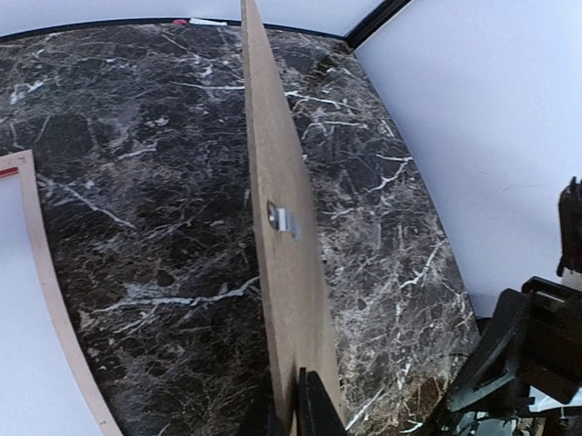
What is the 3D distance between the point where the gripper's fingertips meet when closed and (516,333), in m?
0.154

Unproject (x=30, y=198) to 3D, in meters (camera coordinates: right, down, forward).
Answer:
(-0.219, -0.018, 0.209)

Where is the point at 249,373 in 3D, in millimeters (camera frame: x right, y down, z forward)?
(-33, 154, 285)

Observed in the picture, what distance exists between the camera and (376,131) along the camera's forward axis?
0.534 m

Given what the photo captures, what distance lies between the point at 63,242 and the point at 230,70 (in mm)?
306

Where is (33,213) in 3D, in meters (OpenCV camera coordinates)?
(-0.214, -0.005, 0.207)

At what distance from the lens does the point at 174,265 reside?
28.1 cm

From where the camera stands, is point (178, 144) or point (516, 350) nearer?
point (516, 350)

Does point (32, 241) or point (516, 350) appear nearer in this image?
point (516, 350)

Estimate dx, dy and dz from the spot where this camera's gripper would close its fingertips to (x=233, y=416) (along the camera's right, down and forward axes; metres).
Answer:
(-0.051, 0.139, 0.169)

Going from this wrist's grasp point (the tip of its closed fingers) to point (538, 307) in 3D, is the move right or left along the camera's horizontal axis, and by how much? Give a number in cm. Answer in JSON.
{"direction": "right", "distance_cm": 16.2}

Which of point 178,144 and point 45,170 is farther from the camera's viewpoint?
point 178,144

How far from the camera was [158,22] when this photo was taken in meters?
0.363

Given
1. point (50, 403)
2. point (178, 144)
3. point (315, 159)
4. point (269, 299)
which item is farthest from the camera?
point (315, 159)

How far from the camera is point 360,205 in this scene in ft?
1.459

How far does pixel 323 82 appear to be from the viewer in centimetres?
49.7

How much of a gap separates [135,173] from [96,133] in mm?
62

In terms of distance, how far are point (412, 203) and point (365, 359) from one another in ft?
0.953

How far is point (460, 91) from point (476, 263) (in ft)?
1.198

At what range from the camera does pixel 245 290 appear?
0.313 metres

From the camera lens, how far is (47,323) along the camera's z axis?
0.661 feet

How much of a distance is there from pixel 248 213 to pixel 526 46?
572 mm

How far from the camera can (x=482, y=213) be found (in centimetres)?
55.2

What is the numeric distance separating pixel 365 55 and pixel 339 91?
237 millimetres

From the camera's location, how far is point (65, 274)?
22.4 centimetres

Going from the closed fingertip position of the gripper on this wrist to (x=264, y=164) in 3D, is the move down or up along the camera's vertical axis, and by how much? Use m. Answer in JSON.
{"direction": "up", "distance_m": 0.071}

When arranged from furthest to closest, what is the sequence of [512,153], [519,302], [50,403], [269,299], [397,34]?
1. [397,34]
2. [512,153]
3. [50,403]
4. [519,302]
5. [269,299]
